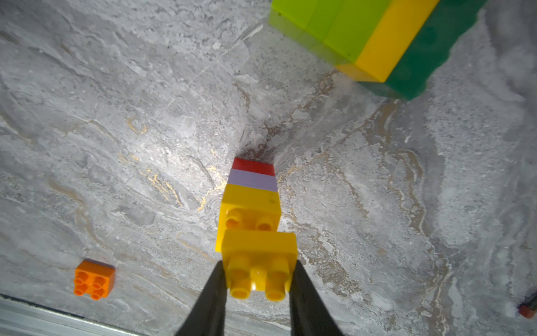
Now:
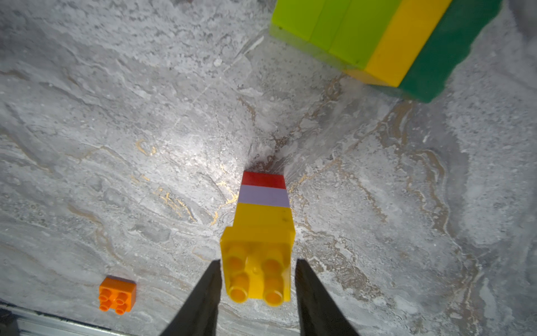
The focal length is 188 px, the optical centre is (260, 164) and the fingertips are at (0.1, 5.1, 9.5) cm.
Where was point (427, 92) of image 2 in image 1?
[410, 90]
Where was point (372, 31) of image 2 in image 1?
[363, 27]
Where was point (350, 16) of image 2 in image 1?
[344, 11]
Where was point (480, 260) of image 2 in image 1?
[450, 260]
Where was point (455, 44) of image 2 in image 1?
[435, 48]
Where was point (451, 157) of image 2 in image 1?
[429, 159]
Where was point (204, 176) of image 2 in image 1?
[194, 160]
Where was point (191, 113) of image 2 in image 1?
[186, 94]
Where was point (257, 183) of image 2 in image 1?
[248, 169]
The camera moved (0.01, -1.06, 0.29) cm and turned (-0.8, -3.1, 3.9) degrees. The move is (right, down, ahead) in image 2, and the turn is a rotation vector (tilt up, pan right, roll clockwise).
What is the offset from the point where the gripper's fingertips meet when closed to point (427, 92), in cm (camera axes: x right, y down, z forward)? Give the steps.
Same point in image 1: (410, 90)
Lens distortion: small
With the camera's turn undone = (410, 90) rotated by (0.8, 3.1, -3.9) degrees = (423, 73)
Parallax in y = 73 − 92 = -19 px
Pixels from centre = 73 − 164 = -91 px
Depth = (focal length × move down − pixels from centre × move ahead) / parallax = (188 × (-1.06) − (-91) × 0.29) / (-19) = (-199.28 − (-26.39)) / (-19) = -172.89 / (-19) = 9.1 cm
Right of the camera ≈ 8.1 cm
Down from the camera ≈ -3.2 cm
Offset = (right, down, depth) − fingertips = (8.1, -3.2, 9.1) − (0.1, 5.1, 9.5) = (8.0, -8.3, -0.4) cm
Between the fingers? no
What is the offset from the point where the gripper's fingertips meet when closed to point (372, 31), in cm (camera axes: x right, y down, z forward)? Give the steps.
Same point in image 1: (363, 27)
Lens distortion: small
With the camera's turn undone = (363, 27) rotated by (0.8, 3.1, -3.9) degrees = (368, 11)
Parallax in y = 11 − 31 = -20 px
Pixels from centre = 11 − 164 = -153 px
Depth = (focal length × move down − pixels from centre × move ahead) / parallax = (188 × (-1.06) − (-153) × 0.29) / (-20) = (-199.28 − (-44.37)) / (-20) = -154.91 / (-20) = 7.7 cm
Right of the camera ≈ 4.6 cm
Down from the camera ≈ -5.1 cm
Offset = (right, down, depth) − fingertips = (4.6, -5.1, 7.7) − (0.1, 5.1, 9.5) = (4.5, -10.2, -1.8) cm
Between the fingers? no
